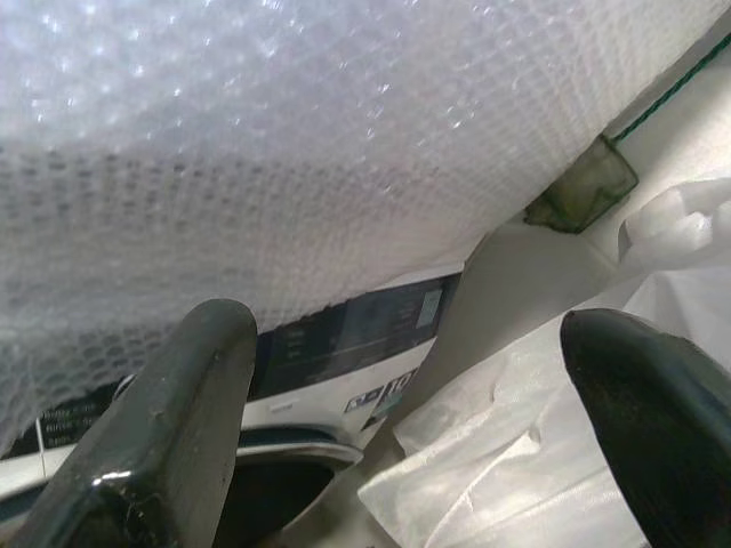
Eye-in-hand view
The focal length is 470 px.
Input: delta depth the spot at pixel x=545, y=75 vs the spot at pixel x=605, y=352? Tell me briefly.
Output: 119 mm more distance.
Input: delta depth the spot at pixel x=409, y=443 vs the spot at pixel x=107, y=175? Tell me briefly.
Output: 405 mm more distance.
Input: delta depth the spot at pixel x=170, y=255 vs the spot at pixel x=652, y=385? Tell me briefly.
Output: 115 mm more distance.
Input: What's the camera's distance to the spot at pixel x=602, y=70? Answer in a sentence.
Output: It's about 226 mm away.
